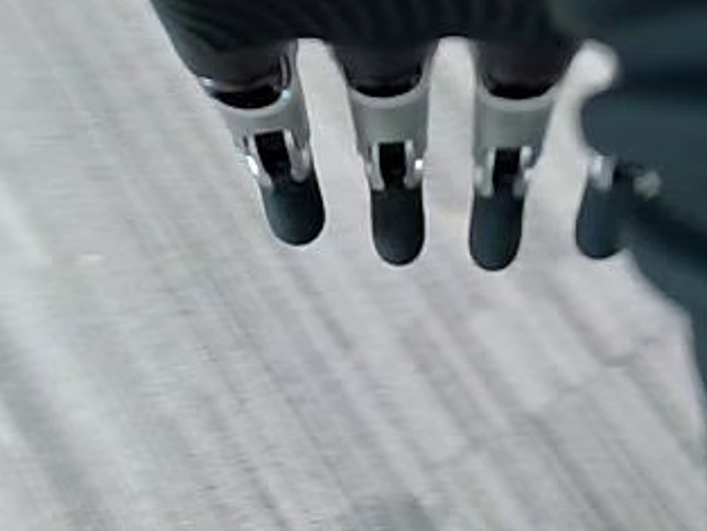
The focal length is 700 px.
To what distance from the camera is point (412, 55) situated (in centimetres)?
14.4

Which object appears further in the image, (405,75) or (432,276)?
(432,276)

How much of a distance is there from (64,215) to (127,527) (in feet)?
0.926

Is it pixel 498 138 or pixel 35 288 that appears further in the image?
pixel 35 288

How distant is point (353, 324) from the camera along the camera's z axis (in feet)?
2.093

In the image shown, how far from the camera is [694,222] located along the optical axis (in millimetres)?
56

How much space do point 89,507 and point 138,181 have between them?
0.947 ft

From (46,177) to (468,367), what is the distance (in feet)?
1.357

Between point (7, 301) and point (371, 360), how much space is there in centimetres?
31.1

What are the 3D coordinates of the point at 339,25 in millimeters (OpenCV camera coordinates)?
(-1, -30, 97)

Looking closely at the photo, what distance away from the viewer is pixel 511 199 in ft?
0.585

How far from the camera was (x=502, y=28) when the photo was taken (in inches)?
3.63

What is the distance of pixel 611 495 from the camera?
555 millimetres

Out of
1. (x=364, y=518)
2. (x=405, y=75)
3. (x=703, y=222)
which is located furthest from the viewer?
(x=364, y=518)

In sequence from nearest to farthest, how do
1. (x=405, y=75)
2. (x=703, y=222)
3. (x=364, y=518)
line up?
(x=703, y=222) < (x=405, y=75) < (x=364, y=518)

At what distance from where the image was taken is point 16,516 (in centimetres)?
61.0

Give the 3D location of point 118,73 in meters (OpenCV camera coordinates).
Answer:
(-0.210, -0.173, 0.755)

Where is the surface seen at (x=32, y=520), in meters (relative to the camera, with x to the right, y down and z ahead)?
(-0.251, 0.207, 0.607)

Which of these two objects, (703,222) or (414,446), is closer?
(703,222)

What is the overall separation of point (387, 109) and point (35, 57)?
68.6cm

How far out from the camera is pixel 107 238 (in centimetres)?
69.3

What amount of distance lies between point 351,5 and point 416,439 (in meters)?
0.534

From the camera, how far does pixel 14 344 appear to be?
2.183 ft
